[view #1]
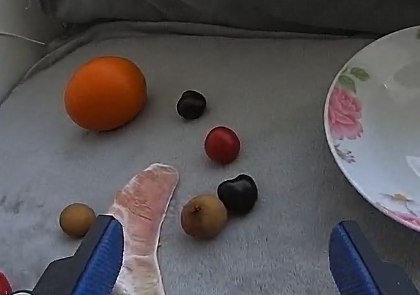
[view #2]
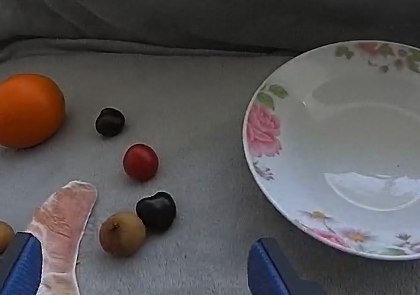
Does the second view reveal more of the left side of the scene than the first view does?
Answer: No.
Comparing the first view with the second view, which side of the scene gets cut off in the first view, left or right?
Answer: Right.
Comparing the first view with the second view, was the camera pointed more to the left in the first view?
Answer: Yes.
